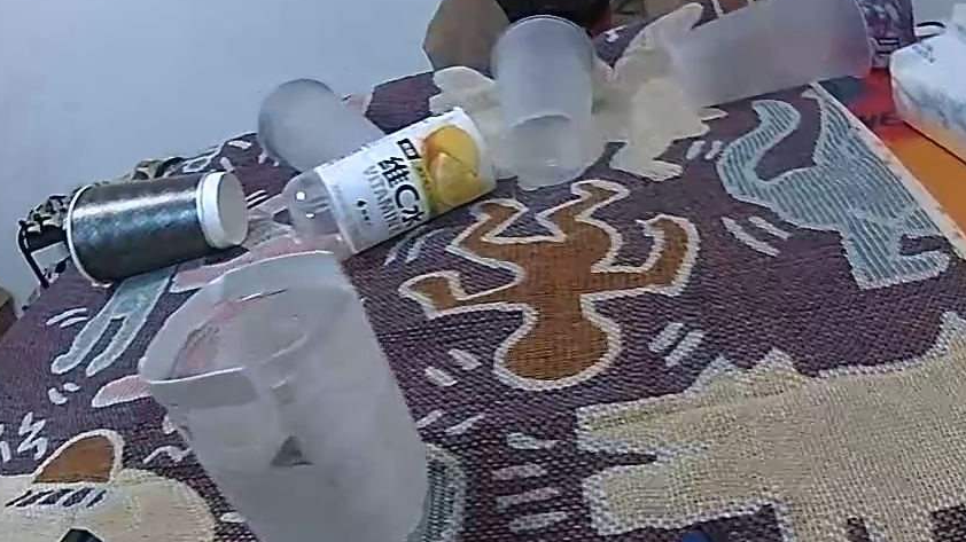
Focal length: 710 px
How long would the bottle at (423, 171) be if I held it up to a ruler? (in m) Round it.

0.13 metres.

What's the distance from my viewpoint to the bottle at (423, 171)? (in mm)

432 millimetres.

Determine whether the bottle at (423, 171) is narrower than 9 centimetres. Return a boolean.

True

